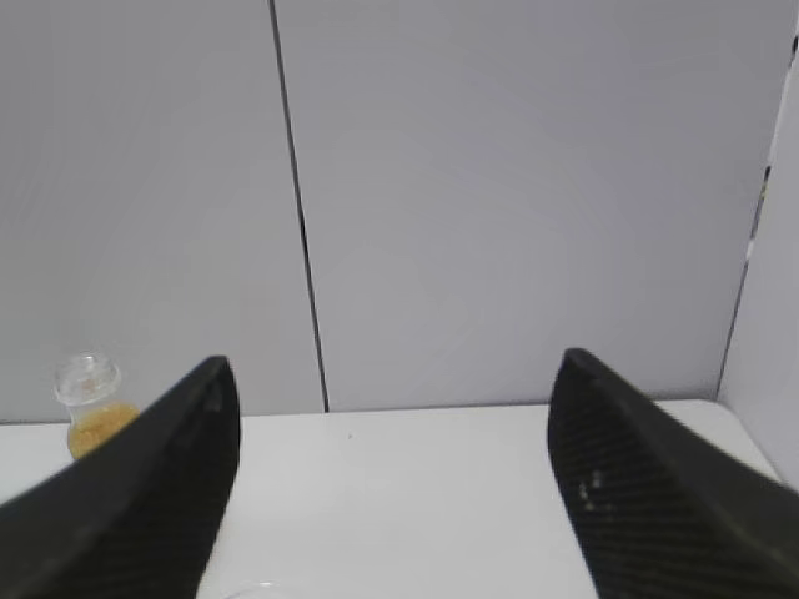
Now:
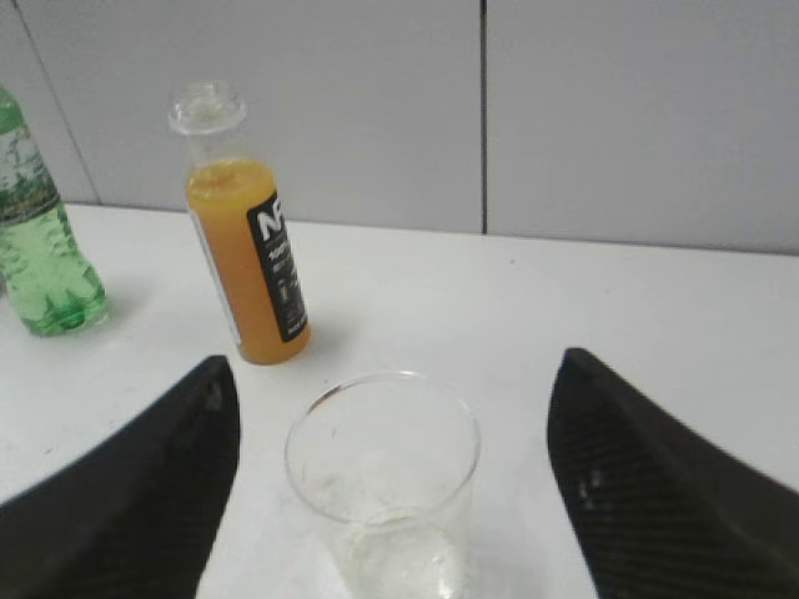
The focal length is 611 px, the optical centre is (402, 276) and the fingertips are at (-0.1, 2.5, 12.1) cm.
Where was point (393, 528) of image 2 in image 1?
out of view
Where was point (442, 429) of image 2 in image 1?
out of view
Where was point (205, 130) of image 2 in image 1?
[86, 401]
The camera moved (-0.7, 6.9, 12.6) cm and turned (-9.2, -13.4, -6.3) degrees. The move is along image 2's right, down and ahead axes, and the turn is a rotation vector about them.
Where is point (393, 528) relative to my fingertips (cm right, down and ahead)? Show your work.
Match in image 1: out of view, so can't triangulate
Estimated depth ≈ 20.0 cm
Right of the camera = (x − centre x) × depth / focal length = (393 − 402) × 20.0 / 611 = -0.3 cm
Down from the camera = (y − centre y) × depth / focal length = (528 − 276) × 20.0 / 611 = 8.2 cm
Offset = (right, down, depth) − fingertips = (-0.3, 8.2, 20.0) − (-0.1, 2.5, 12.1) = (-0.2, 5.7, 7.9) cm
Between the fingers? no
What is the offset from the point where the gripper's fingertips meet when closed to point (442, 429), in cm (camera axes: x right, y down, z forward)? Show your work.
Match in image 1: out of view, so can't triangulate
Estimated depth ≈ 26.2 cm
Right of the camera = (x − centre x) × depth / focal length = (442 − 402) × 26.2 / 611 = 1.7 cm
Down from the camera = (y − centre y) × depth / focal length = (429 − 276) × 26.2 / 611 = 6.6 cm
Offset = (right, down, depth) − fingertips = (1.7, 6.6, 26.2) − (-0.1, 2.5, 12.1) = (1.8, 4.1, 14.1) cm
Between the fingers? no
